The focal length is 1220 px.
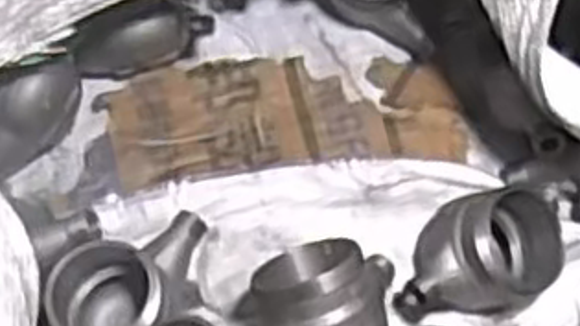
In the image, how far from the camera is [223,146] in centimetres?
97.7

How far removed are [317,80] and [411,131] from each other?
0.288 feet

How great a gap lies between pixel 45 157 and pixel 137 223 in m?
0.112

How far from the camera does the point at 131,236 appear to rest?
3.011 feet

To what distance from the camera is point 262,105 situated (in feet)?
3.256

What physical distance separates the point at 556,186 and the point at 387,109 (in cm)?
15.2

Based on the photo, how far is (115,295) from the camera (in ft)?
2.909

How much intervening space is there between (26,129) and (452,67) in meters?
0.349

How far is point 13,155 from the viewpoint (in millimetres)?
947

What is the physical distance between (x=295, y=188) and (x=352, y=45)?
0.566 ft

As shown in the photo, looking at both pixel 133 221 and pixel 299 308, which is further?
pixel 133 221

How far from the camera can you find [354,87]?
3.347ft

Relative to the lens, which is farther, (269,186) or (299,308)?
(269,186)

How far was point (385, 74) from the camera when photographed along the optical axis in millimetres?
1033

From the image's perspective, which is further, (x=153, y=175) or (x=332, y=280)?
(x=153, y=175)

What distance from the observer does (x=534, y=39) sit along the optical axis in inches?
33.14

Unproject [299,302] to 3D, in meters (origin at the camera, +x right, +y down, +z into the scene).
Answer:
(0.006, 0.091, 0.793)

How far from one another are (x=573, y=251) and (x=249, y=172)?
255 mm

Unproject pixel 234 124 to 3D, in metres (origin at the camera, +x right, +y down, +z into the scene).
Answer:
(-0.045, -0.031, 0.986)

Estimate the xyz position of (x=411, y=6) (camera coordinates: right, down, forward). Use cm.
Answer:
(10.1, -12.9, 101.0)

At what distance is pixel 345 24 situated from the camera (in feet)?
3.477
